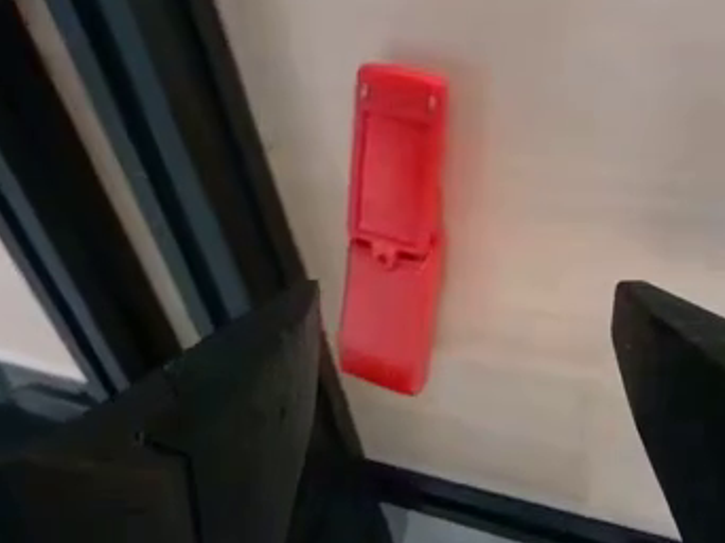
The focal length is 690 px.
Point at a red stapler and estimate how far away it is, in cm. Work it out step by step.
Position in the image: (399, 255)
Endpoints: (348, 226), (444, 231)
Apparent span = √((444 - 348)² + (231 - 226)²) = 96 px
True span ≈ 2.1 cm
Depth = focal length × true span / apparent span = 690 × 2.1 / 96 = 15.1 cm
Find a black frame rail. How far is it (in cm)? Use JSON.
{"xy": [132, 164], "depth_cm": 16.8}
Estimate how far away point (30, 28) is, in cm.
17.4
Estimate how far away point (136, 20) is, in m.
0.14
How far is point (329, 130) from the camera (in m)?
0.16
